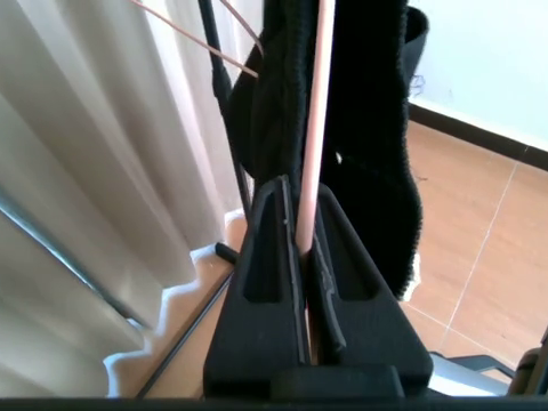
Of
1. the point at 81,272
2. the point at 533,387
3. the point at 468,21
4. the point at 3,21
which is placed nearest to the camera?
the point at 533,387

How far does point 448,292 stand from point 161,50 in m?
1.125

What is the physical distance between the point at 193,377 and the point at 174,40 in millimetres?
958

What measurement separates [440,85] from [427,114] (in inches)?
5.68

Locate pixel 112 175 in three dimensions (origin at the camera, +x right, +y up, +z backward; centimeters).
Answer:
(-36.2, 6.8, -82.8)

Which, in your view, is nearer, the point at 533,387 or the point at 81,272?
the point at 533,387

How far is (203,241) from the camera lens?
1.349 m

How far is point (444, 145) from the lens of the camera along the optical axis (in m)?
1.622

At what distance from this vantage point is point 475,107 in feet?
5.017

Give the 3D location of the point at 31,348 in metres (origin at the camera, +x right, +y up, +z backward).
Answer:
(-0.565, -0.334, -0.850)

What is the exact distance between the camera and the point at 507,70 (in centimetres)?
135.5

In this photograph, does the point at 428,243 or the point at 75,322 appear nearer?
the point at 75,322

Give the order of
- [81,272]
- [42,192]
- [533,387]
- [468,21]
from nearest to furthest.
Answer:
1. [533,387]
2. [42,192]
3. [81,272]
4. [468,21]

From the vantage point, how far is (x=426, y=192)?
148.5 centimetres

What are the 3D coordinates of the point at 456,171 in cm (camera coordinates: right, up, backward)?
(74.6, 13.8, -153.5)

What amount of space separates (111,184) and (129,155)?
85 mm

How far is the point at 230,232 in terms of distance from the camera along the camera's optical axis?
1.456m

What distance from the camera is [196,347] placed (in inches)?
47.31

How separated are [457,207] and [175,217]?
1.048 metres

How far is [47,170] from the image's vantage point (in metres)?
0.706

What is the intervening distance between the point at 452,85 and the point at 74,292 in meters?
1.527

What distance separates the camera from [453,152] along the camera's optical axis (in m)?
1.597
